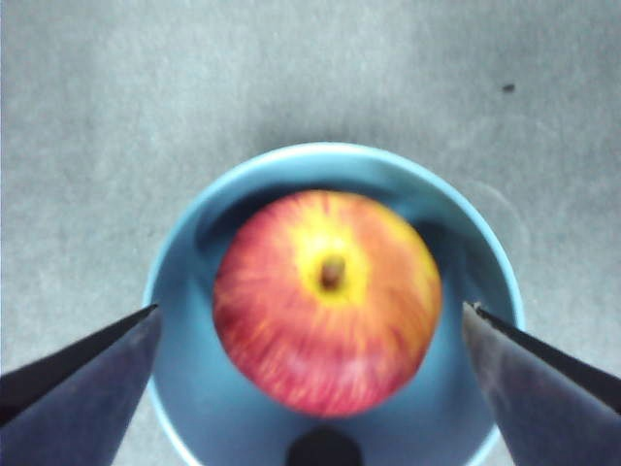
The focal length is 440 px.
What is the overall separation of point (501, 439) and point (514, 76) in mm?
158

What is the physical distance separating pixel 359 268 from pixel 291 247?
0.86 inches

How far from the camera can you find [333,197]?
144 mm

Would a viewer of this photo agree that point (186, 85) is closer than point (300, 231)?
No

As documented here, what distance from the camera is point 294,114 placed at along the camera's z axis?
200mm

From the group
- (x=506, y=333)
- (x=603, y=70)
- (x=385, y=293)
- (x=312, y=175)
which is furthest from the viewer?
(x=603, y=70)

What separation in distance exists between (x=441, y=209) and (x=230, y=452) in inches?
4.28

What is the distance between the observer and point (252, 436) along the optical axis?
0.157 m

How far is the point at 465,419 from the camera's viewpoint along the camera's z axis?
0.357 feet

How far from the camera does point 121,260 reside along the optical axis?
0.671ft

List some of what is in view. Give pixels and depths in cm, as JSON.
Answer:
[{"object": "apple", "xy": [328, 301], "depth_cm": 13.1}, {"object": "blue bowl", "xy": [193, 262], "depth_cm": 15.9}]

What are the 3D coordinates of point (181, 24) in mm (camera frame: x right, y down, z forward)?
(-64, -97, 206)

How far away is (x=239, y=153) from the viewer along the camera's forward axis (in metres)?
0.202

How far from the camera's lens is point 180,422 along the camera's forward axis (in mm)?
141

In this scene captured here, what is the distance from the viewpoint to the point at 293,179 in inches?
6.09

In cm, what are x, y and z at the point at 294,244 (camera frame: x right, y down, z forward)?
(-0.7, 0.4, 13.5)

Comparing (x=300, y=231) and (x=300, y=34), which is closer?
(x=300, y=231)

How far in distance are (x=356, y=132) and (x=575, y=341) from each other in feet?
0.428
